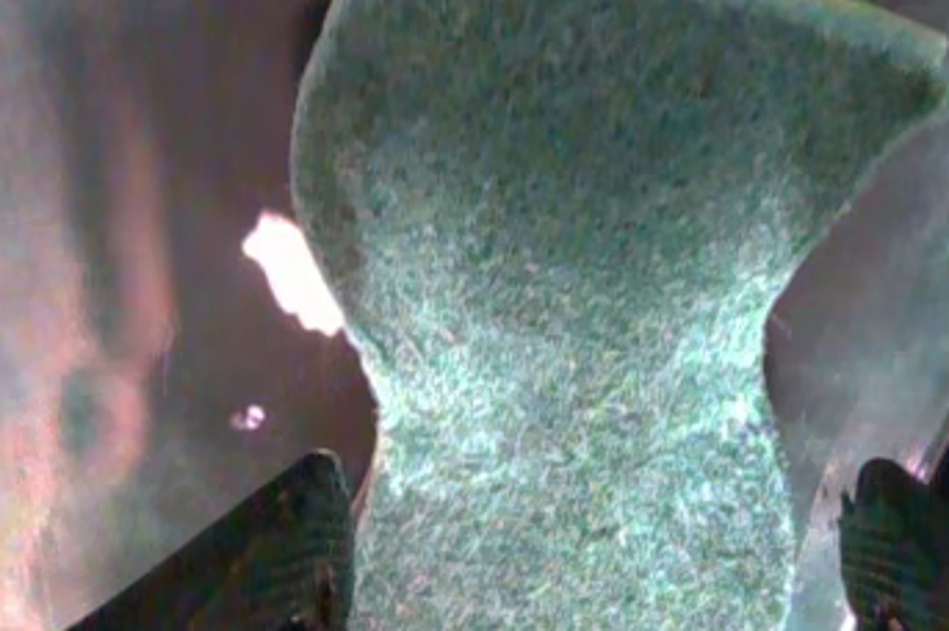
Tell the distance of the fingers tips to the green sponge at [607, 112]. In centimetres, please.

4.2

